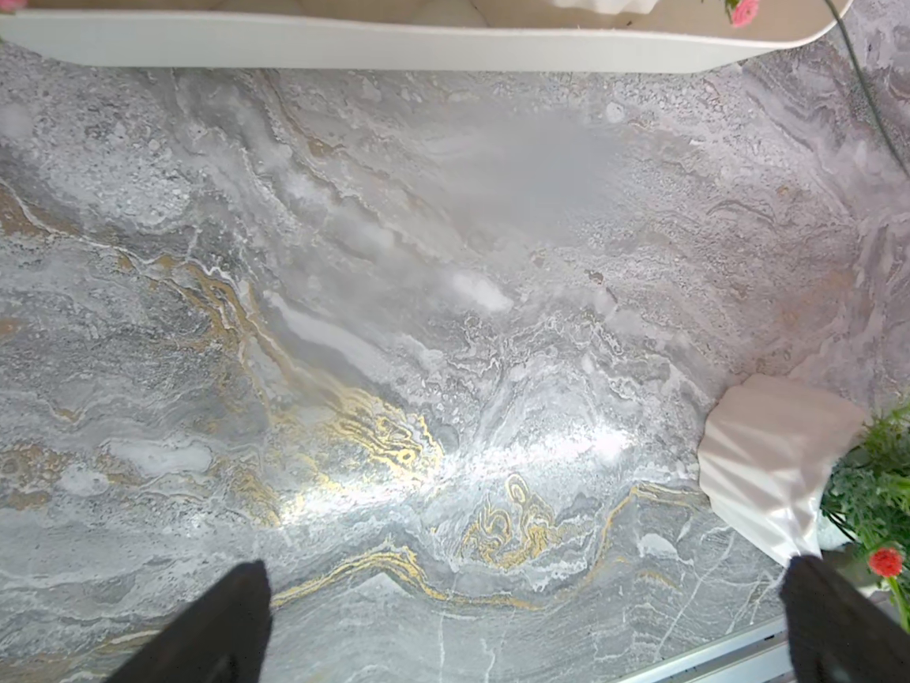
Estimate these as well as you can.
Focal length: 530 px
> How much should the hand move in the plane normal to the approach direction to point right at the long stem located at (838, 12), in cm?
Move 13.3cm right and 8.2cm up.
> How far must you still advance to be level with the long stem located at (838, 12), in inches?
7.5in or so.
